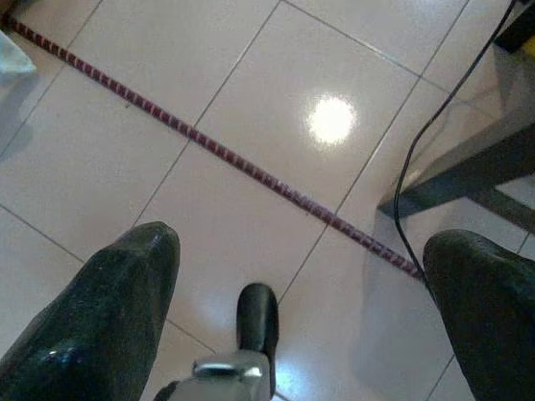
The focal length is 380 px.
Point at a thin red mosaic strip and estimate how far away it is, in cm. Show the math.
Location: (219, 154)
Endpoints: (6, 18), (418, 273)
Span in the image = sqrt((418 - 6)**2 + (273 - 18)**2) = 485 px
Real span ~ 90.2 cm
Depth = focal length * real span / span in the image = 380 * 90.2 / 485 = 70.7 cm
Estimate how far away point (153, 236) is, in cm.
8.8
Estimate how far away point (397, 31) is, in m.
0.691
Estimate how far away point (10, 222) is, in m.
0.703
